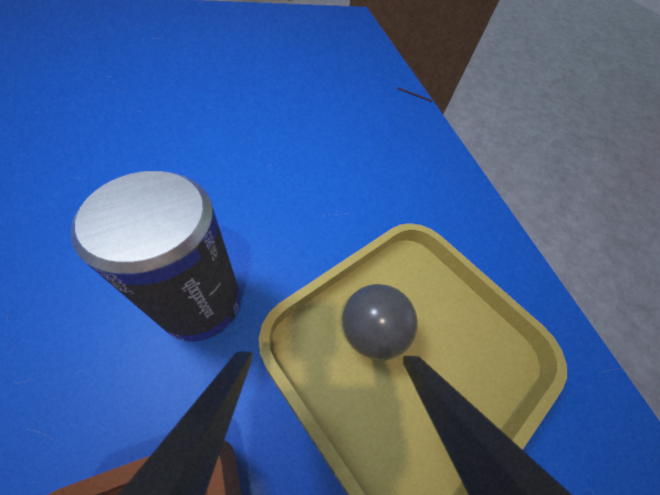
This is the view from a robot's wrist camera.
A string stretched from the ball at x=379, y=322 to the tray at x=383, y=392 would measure 67 millimetres.
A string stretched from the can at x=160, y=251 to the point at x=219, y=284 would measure 56 millimetres.
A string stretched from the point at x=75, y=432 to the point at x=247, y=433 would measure 112 millimetres.
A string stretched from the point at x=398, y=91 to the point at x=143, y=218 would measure 455 millimetres.
